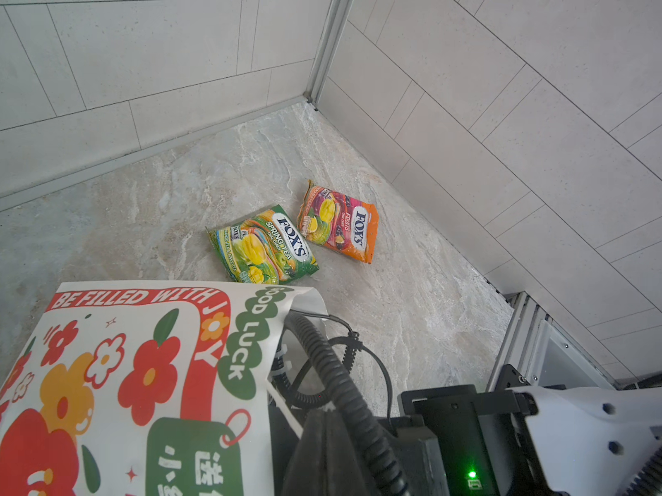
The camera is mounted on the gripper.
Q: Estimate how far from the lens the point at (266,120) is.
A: Approximately 64.8 centimetres.
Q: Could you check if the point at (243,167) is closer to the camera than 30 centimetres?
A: No.
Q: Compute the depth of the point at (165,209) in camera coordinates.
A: Approximately 45.0 centimetres.
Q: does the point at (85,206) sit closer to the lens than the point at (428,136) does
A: Yes.
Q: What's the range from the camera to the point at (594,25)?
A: Approximately 45.5 centimetres.
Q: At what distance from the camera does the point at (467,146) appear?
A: Approximately 63.2 centimetres.
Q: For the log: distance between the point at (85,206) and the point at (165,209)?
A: Approximately 10.4 centimetres.
